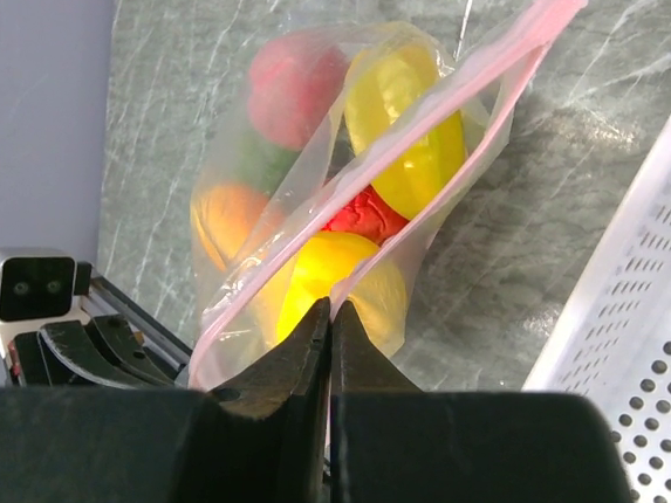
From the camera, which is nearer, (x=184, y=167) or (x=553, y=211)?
(x=553, y=211)

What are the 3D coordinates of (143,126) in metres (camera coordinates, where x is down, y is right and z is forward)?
(-0.152, -0.234, 0.567)

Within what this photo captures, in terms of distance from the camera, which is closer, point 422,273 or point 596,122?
point 596,122

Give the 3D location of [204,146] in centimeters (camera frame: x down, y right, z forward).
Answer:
(-11.0, -13.8, 48.9)

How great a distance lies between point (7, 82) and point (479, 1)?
0.567m

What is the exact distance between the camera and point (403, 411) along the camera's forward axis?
33 millimetres

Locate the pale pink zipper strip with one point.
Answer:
(493,57)

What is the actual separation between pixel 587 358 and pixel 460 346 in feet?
0.347

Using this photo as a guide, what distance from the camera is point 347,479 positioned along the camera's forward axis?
30 millimetres

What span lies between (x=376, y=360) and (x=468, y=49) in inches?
10.31

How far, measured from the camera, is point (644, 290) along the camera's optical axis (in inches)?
8.69

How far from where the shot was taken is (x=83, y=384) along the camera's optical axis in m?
0.257

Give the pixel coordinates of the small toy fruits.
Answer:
[394, 104]

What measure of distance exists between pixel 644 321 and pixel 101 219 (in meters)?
0.665

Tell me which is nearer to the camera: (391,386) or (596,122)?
(391,386)

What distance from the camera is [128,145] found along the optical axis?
23.55 inches

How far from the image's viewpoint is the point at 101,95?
0.642m

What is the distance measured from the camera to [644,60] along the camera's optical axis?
0.231 meters

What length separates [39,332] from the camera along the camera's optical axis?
0.273m
